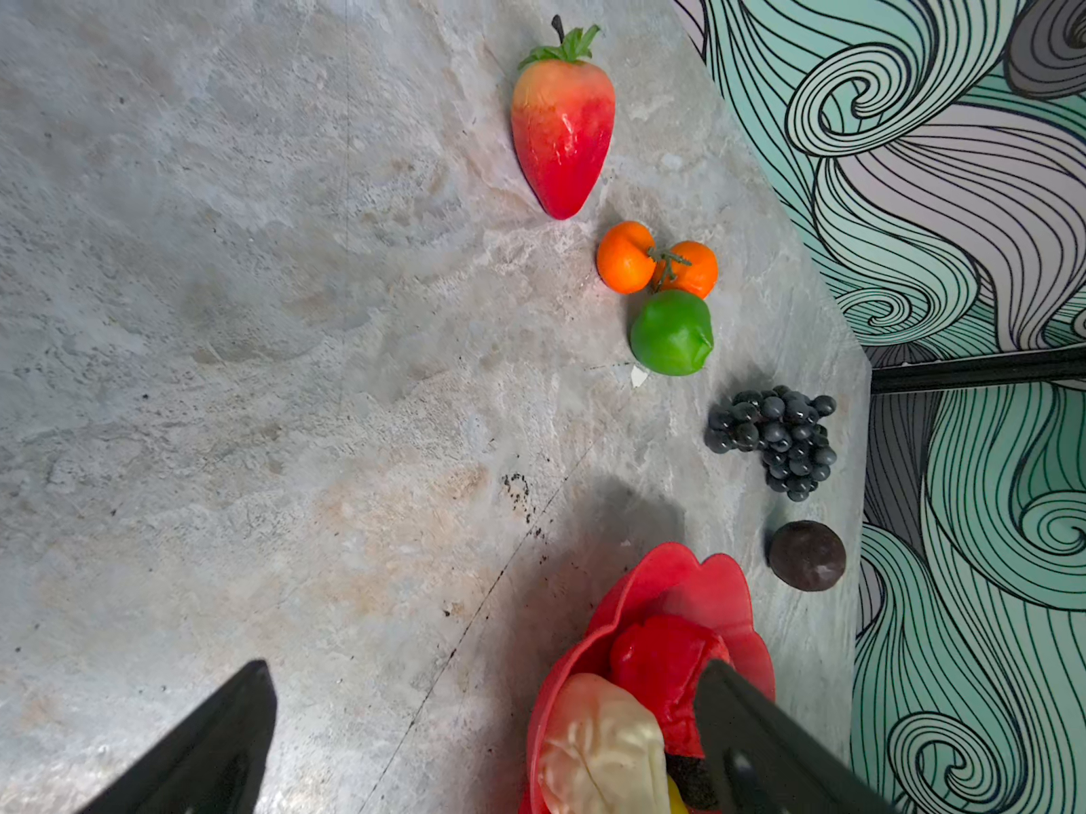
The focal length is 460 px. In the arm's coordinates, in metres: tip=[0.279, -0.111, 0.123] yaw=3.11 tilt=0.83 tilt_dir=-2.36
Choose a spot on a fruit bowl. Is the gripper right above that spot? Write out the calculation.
Fruit bowl: at (681, 586)
Spot straight below the gripper: (306, 577)
Error right in the image ≈ 0.229 m
Error up in the image ≈ -0.031 m
Image right, in the arm's axes = (cos(yaw), sin(yaw)) = (cos(3.11), sin(3.11)) = (-1.000, 0.032)
Image up, in the arm's axes = (-sin(yaw), cos(yaw)) = (-0.032, -1.000)
Move = error right × image right + error up × image up = 0.229 × (-1.000, 0.032) + (-0.031) × (-0.032, -1.000) = (-0.228, 0.038) m
Goal = tip + move = (0.279, -0.111) + (-0.228, 0.038) = (0.051, -0.073) m
Distance to move = √((-0.228)² + 0.038²) = 0.231 m
Lined up (within 0.02 m)? 0.231 ≥ 0.02, so no
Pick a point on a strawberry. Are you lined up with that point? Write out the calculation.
Strawberry: at (564, 97)
Spot straight below the gripper: (306, 577)
Error right in the image ≈ 0.108 m
Error up in the image ≈ 0.220 m
Image right, in the arm's axes = (cos(yaw), sin(yaw)) = (cos(3.11), sin(3.11)) = (-1.000, 0.032)
Image up, in the arm's axes = (-sin(yaw), cos(yaw)) = (-0.032, -1.000)
Move = error right × image right + error up × image up = 0.108 × (-1.000, 0.032) + 0.220 × (-0.032, -1.000) = (-0.115, -0.217) m
Goal = tip + move = (0.279, -0.111) + (-0.115, -0.217) = (0.164, -0.328) m
Distance to move = √((-0.115)² + (-0.217)²) = 0.246 m
Lined up (within 0.02 m)? 0.246 ≥ 0.02, so no
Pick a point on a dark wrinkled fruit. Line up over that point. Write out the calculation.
Dark wrinkled fruit: at (808, 555)
Spot straight below the gripper: (306, 577)
Error right in the image ≈ 0.434 m
Error up in the image ≈ -0.033 m (measured in the arm's xy plane; from this camera angle, the point appears above the landing spot)
Image right, in the arm's axes = (cos(yaw), sin(yaw)) = (cos(3.11), sin(3.11)) = (-1.000, 0.032)
Image up, in the arm's axes = (-sin(yaw), cos(yaw)) = (-0.032, -1.000)
Move = error right × image right + error up × image up = 0.434 × (-1.000, 0.032) + (-0.033) × (-0.032, -1.000) = (-0.433, 0.047) m
Goal = tip + move = (0.279, -0.111) + (-0.433, 0.047) = (-0.154, -0.064) m
Distance to move = √((-0.433)² + 0.047²) = 0.436 m
Already lined up (within 0.02 m)? 0.436 ≥ 0.02, so no
